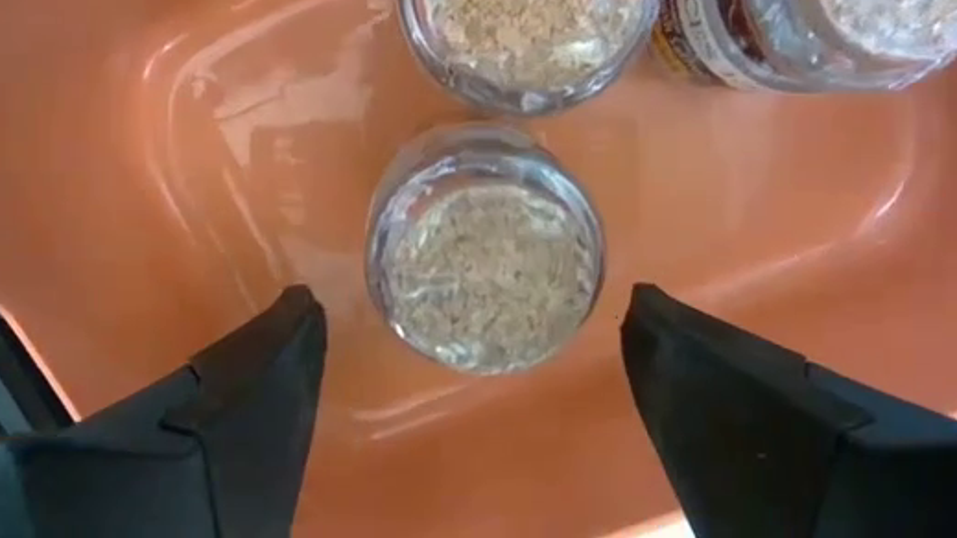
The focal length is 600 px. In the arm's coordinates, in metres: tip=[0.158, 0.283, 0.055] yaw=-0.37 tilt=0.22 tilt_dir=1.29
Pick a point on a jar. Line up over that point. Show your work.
Jar: at (485, 251)
Where the gripper would land: (471, 317)
Error right in the picture: about 0.001 m
Error up in the picture: about 0.017 m
Picture right, in the arm's axes = (cos(yaw), sin(yaw)) = (cos(-0.37), sin(-0.37)) = (0.932, -0.362)
Picture up, in the arm's axes = (-sin(yaw), cos(yaw)) = (0.362, 0.932)
Move = error right * picture right + error up * picture up = 0.001 * (0.932, -0.362) + 0.017 * (0.362, 0.932) = (0.007, 0.015) m
Target = tip + move = (0.158, 0.283) + (0.007, 0.015) = (0.165, 0.298) m
Distance to move = sqrt(0.007^2 + 0.015^2) = 0.017 m
Lined up to begin with (within 0.02 m)? 0.017 < 0.02, so yes
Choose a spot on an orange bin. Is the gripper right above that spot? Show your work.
Orange bin: at (45, 98)
Where the gripper would land: (471, 317)
Error right in the picture: about -0.081 m
Error up in the picture: about 0.041 m
Picture right, in the arm's axes = (cos(yaw), sin(yaw)) = (cos(-0.37), sin(-0.37)) = (0.932, -0.362)
Picture up, in the arm's axes = (-sin(yaw), cos(yaw)) = (0.362, 0.932)
Move = error right * picture right + error up * picture up = -0.081 * (0.932, -0.362) + 0.041 * (0.362, 0.932) = (-0.061, 0.068) m
Target = tip + move = (0.158, 0.283) + (-0.061, 0.068) = (0.097, 0.351) m
Distance to move = sqrt((-0.061)^2 + 0.068^2) = 0.091 m
Lined up (within 0.02 m)? 0.091 >= 0.02, so no
